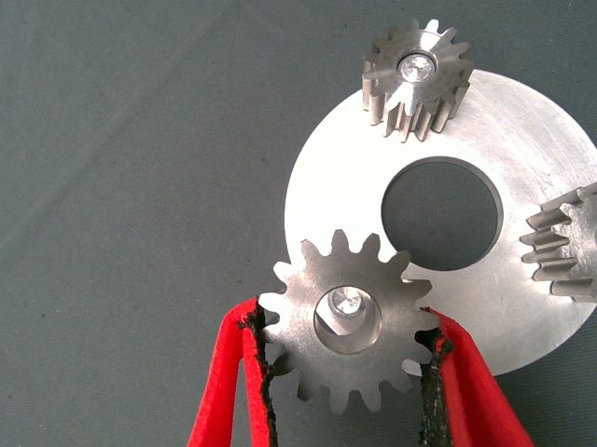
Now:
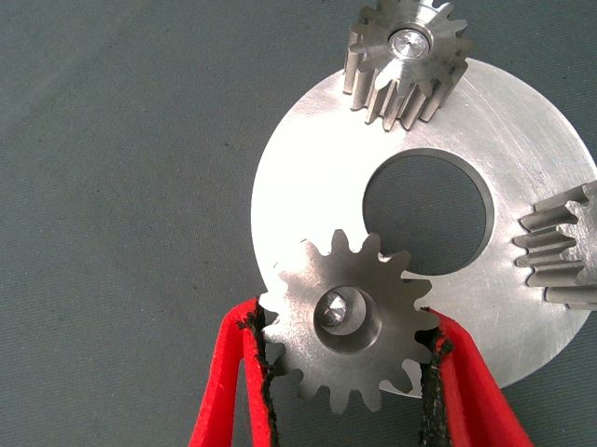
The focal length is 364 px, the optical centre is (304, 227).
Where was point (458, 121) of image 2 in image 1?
[469, 130]
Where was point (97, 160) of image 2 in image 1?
[159, 177]
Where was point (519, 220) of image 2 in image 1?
[526, 219]
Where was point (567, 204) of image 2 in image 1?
[562, 206]
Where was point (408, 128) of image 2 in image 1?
[421, 139]
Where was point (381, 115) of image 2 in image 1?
[397, 128]
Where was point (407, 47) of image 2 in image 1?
[414, 70]
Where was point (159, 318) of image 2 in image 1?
[211, 307]
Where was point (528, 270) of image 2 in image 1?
[535, 266]
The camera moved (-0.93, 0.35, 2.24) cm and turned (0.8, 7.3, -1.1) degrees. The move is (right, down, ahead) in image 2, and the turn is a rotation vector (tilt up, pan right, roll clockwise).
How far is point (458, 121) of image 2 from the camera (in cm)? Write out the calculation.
In image 1: (469, 130)
Lens distortion: small
With the camera's turn undone = (469, 130) rotated by (-0.8, -7.3, 1.1) degrees = (417, 142)
Shift in x = 417 - 458 = -41 px
Pixels from centre = 417 - 304 = 113 px
Depth = (focal length * move right - pixels from centre * move ahead) / shift = (364 * (-0.93) - 113 * 2.24) / (-41) = (-338.52 - 253.12) / (-41) = -591.64 / (-41) = 14.4 cm
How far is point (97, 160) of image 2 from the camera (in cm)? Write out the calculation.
In image 1: (159, 177)
Lens distortion: small
With the camera's turn undone = (159, 177) rotated by (-0.8, -7.3, 1.1) degrees = (103, 176)
Shift in y = 176 - 160 = 16 px
Pixels from centre = 176 - 227 = -51 px
Depth = (focal length * move down - pixels from centre * move ahead) / shift = (364 * 0.35 - (-51) * 2.24) / 16 = (127.4 - (-114.24)) / 16 = 241.64 / 16 = 15.1 cm
